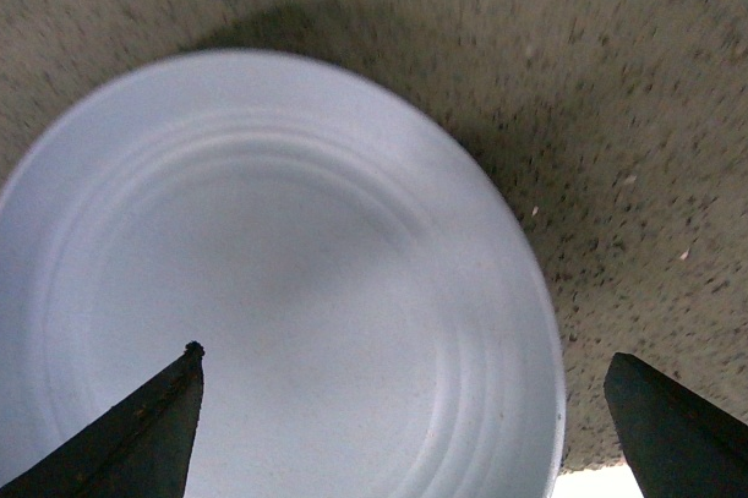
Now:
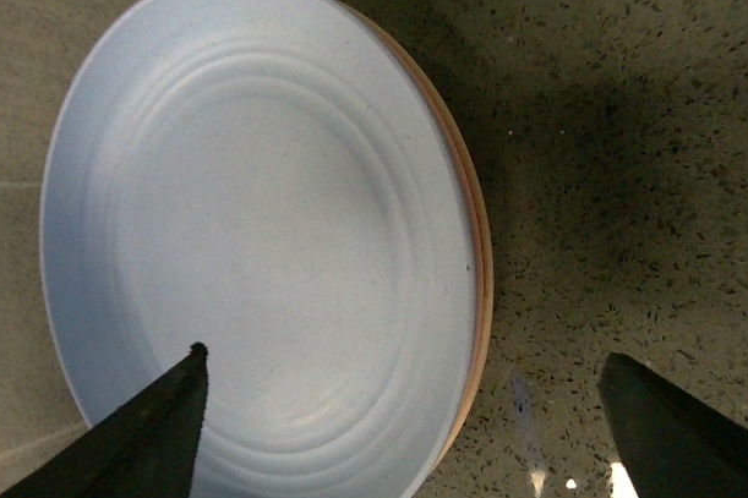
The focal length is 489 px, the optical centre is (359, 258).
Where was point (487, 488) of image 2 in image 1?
out of view
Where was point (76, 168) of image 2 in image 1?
out of view
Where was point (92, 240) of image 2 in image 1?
out of view
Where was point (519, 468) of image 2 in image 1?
out of view
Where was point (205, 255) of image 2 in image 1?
out of view
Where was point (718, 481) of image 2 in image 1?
on the gripper
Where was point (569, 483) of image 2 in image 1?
out of view
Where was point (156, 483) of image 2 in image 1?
on the gripper
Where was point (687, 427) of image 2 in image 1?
on the gripper
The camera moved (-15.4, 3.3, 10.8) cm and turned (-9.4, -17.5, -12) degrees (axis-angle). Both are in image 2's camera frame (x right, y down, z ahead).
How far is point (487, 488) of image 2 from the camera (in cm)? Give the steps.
Match in image 1: out of view, so can't triangulate
Estimated depth ≈ 18.4 cm
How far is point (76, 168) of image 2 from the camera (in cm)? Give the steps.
Match in image 1: out of view, so can't triangulate
Estimated depth ≈ 22.3 cm
